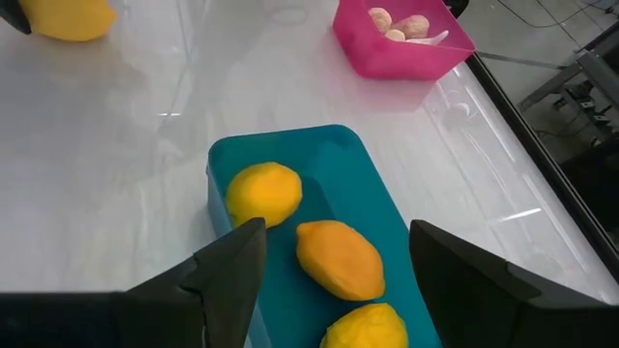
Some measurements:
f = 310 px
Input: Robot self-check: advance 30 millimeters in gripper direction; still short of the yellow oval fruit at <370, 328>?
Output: Yes
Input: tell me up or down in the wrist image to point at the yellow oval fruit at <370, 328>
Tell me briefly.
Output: Shift down, then it points at the yellow oval fruit at <370, 328>.
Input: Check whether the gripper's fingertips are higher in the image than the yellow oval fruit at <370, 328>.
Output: Yes.
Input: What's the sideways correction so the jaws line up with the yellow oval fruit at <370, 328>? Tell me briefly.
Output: My estimate is 29 millimeters to the right.
